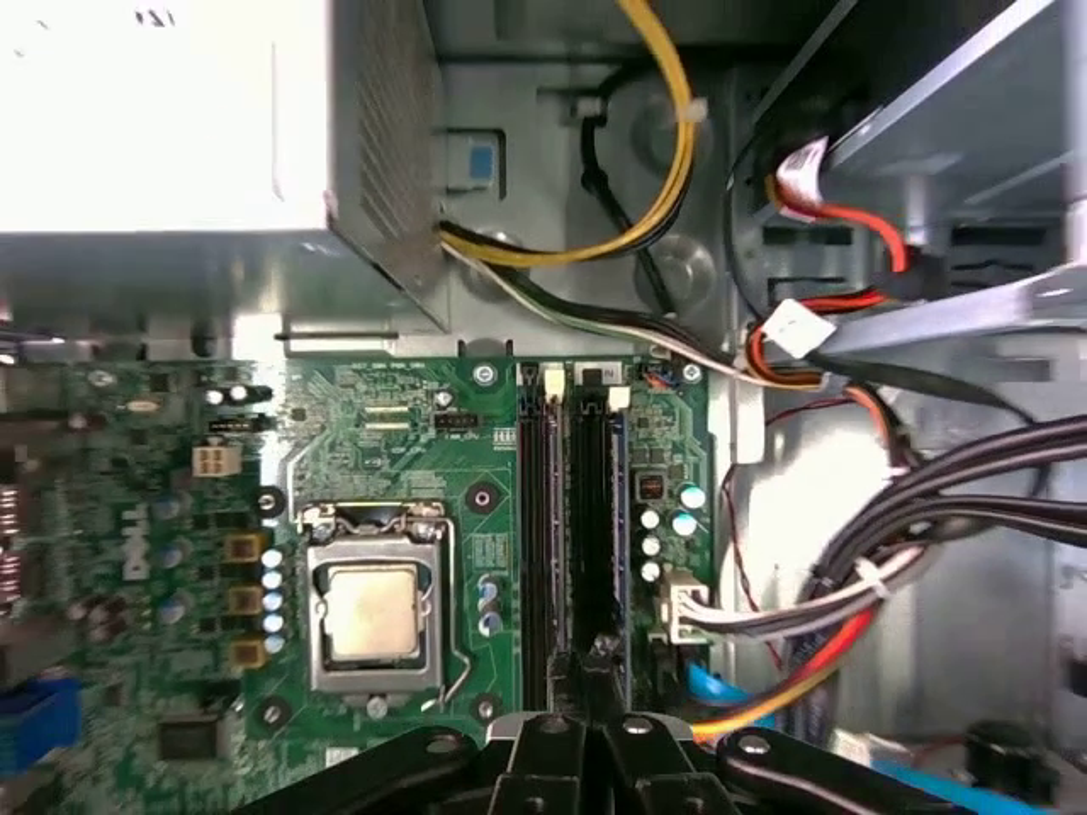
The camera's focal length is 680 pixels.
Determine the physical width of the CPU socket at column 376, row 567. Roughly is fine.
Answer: Around 0.05 m
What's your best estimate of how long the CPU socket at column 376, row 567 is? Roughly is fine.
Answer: Around 0.06 m
